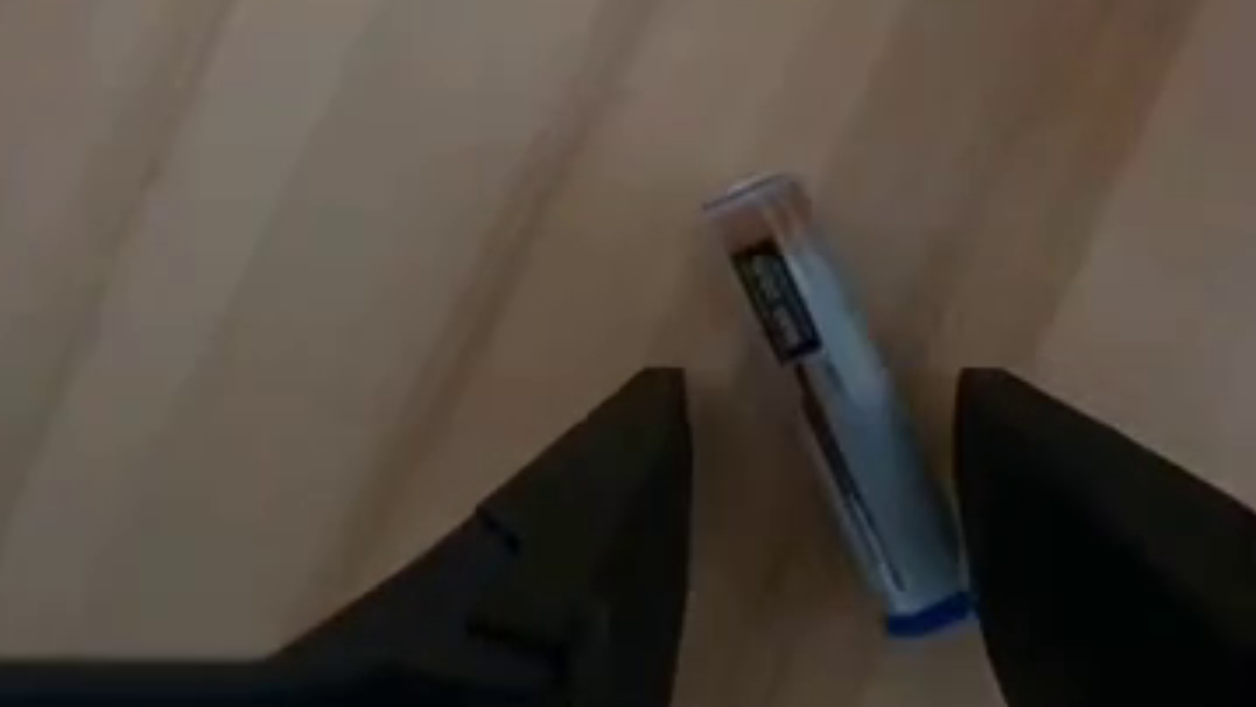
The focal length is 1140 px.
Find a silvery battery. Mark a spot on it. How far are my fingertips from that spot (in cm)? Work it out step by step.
Where the fingertips would meet: at (812, 422), depth ≈ 11.0 cm
Silvery battery: at (830, 400), depth ≈ 9.9 cm
Ahead = object depth − fingertip depth = 9.9 − 11.0 = -1.1 cm
Right of the fingertips ≈ 0.1 cm
Down from the fingertips ≈ -0.4 cm
Total distance = √(ahead² + right² + down²) = √((-1.1)² + 0.1² + (-0.4)²) = 1.2 cm
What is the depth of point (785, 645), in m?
0.102
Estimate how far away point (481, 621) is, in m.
0.061
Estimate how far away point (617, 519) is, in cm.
7.4
